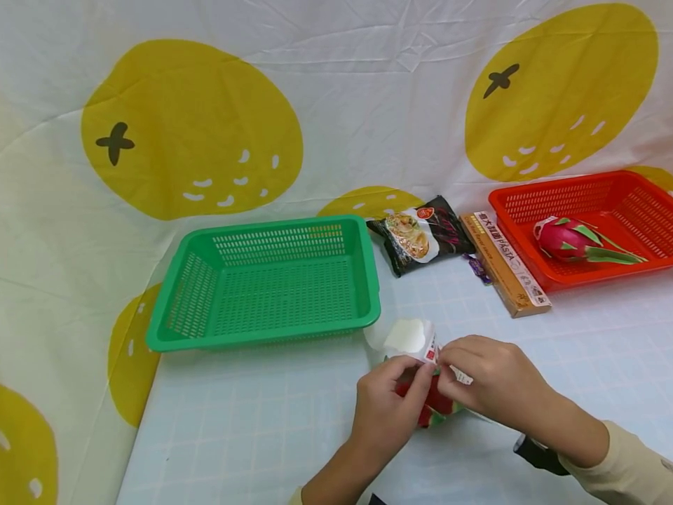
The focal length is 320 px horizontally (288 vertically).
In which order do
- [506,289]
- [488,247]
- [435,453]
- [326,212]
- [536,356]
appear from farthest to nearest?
[326,212] → [488,247] → [506,289] → [536,356] → [435,453]

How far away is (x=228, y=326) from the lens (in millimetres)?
624

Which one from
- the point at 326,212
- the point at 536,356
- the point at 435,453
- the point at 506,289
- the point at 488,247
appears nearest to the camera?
the point at 435,453

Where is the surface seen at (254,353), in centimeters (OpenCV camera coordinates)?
(-13.9, 19.4, 58.5)

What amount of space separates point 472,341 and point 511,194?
18.43 inches

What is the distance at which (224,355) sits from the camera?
1.940ft

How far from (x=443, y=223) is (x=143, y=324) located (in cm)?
58.7

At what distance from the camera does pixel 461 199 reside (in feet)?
2.326

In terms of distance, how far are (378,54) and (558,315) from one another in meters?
0.573

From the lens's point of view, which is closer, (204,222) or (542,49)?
(542,49)

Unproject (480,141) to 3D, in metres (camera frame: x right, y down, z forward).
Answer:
(0.273, -0.235, 0.589)

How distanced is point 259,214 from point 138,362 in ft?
1.171

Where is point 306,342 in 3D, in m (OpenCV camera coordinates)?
(-0.052, 0.177, 0.589)

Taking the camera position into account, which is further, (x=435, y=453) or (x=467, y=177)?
(x=467, y=177)

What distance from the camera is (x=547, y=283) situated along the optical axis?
0.562 metres

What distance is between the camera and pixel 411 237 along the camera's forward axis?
66.4 cm

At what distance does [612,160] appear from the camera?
630 mm

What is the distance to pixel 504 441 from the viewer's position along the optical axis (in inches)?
16.07

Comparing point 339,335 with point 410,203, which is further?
point 410,203

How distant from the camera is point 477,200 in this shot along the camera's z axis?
712mm

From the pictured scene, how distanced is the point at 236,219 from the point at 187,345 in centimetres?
29.1

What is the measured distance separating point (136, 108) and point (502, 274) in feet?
2.158

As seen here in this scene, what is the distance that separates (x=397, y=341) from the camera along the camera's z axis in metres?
0.368
